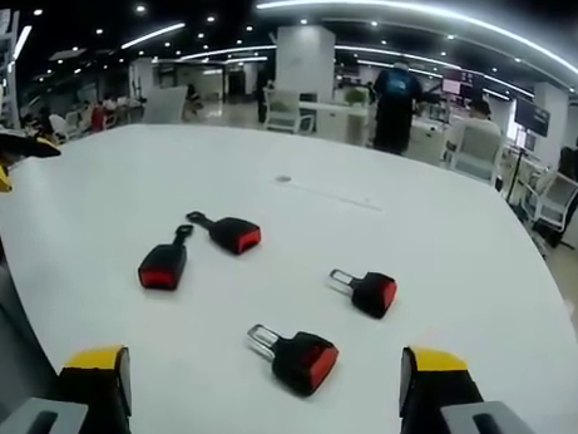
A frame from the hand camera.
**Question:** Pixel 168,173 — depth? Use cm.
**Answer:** 69.8 cm

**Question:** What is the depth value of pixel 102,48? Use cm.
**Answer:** 391.8 cm

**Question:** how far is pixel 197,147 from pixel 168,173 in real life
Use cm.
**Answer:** 33.8 cm

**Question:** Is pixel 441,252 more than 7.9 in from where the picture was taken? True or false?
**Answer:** true

